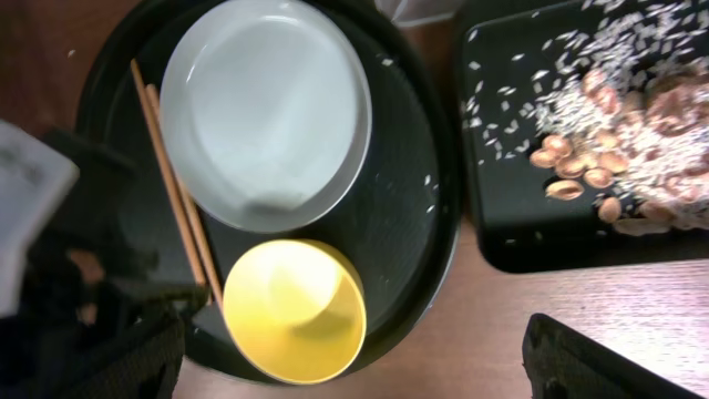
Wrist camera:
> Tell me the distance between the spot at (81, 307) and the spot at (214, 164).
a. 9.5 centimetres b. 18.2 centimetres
b. 18.2 centimetres
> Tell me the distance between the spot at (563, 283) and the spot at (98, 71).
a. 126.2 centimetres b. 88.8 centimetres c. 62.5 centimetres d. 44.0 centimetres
d. 44.0 centimetres
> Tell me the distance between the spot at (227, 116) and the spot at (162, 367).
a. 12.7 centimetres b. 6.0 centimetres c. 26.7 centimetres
c. 26.7 centimetres
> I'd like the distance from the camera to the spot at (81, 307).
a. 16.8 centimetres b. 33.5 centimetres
a. 16.8 centimetres
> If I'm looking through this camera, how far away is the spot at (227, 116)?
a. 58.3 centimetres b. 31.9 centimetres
b. 31.9 centimetres
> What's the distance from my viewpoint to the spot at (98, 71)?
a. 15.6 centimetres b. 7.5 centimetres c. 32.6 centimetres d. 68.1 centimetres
c. 32.6 centimetres
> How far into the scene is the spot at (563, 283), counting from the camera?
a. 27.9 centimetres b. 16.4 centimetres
a. 27.9 centimetres
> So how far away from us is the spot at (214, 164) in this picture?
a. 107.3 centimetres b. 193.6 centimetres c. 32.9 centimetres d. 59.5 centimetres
c. 32.9 centimetres
